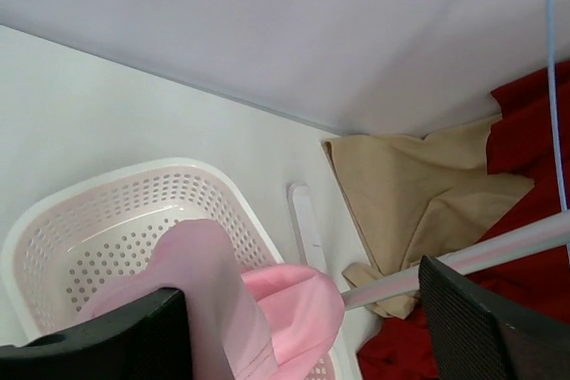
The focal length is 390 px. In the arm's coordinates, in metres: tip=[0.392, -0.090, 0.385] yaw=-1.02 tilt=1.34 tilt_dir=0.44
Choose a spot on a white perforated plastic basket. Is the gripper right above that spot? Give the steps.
White perforated plastic basket: pixel (92, 234)
Where the gripper would land: (188, 355)
Error right in the image ≈ -0.126 m
Error up in the image ≈ 0.125 m
Image right, in the arm's axes = (cos(yaw), sin(yaw)) = (cos(-1.02), sin(-1.02)) = (0.523, -0.852)
Image up, in the arm's axes = (-sin(yaw), cos(yaw)) = (0.852, 0.523)
Move = error right × image right + error up × image up = -0.126 × (0.523, -0.852) + 0.125 × (0.852, 0.523) = (0.041, 0.173) m
Target = tip + move = (0.392, -0.090) + (0.041, 0.173) = (0.433, 0.083) m
Distance to move = √(0.041² + 0.173²) = 0.178 m
Lined up (within 0.02 m)? 0.178 ≥ 0.02, so no
